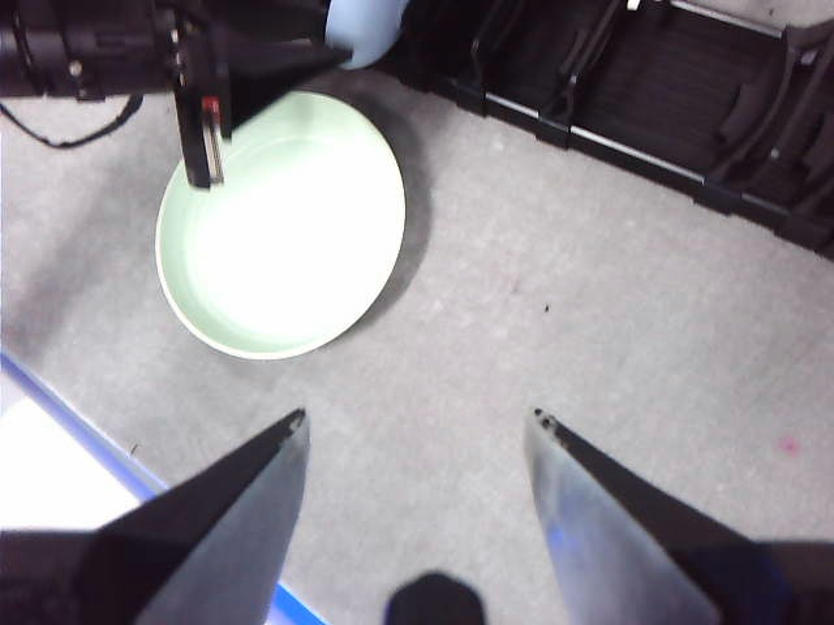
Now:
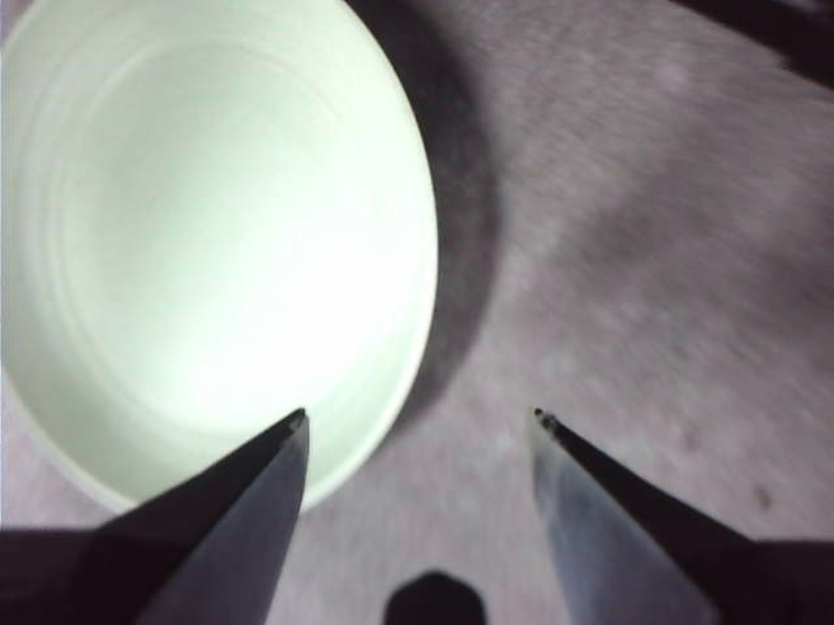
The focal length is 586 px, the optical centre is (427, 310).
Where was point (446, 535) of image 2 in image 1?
[407, 359]
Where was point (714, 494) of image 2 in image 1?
[527, 312]
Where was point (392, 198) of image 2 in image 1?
[381, 199]
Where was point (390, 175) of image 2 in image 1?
[380, 188]
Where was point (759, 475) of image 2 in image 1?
[544, 300]
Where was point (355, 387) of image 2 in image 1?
[361, 290]
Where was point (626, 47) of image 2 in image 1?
[477, 136]
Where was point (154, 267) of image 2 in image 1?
[254, 247]
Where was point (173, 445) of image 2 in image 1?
[257, 339]
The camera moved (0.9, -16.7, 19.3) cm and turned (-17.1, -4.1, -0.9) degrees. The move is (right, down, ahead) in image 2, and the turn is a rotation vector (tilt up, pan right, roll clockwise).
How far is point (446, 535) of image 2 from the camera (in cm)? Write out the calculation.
In image 1: (407, 359)
Lens distortion: small
Corrected for the turn = (407, 359) rotated by (17.1, 4.1, 0.9) degrees = (450, 182)
Parallax in y = 182 - 535 = -353 px
Pixels from centre = 182 - 310 = -128 px
Depth = (focal length * move down - pixels from centre * move ahead) / parallax = (586 * (-16.7) - (-128) * 19.3) / (-353) = (-9786.2 - (-2470.4)) / (-353) = -7315.8 / (-353) = 20.7 cm
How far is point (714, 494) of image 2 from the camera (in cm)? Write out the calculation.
In image 1: (527, 312)
Lens distortion: small
Corrected for the turn = (527, 312) rotated by (17.1, 4.1, 0.9) degrees = (578, 133)
Parallax in y = 133 - 494 = -361 px
Pixels from centre = 133 - 310 = -177 px
Depth = (focal length * move down - pixels from centre * move ahead) / parallax = (586 * (-16.7) - (-177) * 19.3) / (-361) = (-9786.2 - (-3416.1)) / (-361) = -6370.1 / (-361) = 17.6 cm
